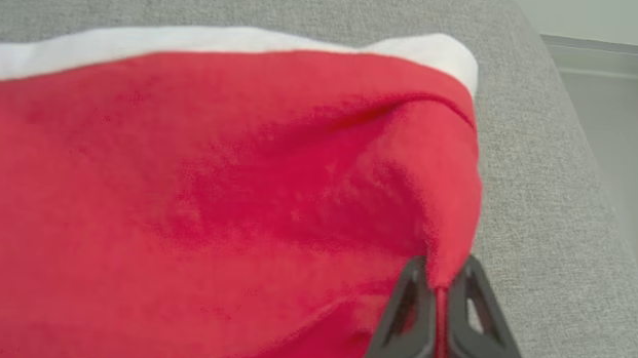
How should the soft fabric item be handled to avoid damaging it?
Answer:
Pinch gently and lift slowly.
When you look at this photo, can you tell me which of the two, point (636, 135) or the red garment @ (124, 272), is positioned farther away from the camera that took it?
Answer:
point (636, 135)
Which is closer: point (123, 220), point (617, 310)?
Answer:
point (123, 220)
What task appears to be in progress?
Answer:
Gripping and moving or folding fabric.
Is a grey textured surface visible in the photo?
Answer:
Yes, a grey textured surface is visible.
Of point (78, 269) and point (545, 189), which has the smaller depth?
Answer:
point (78, 269)
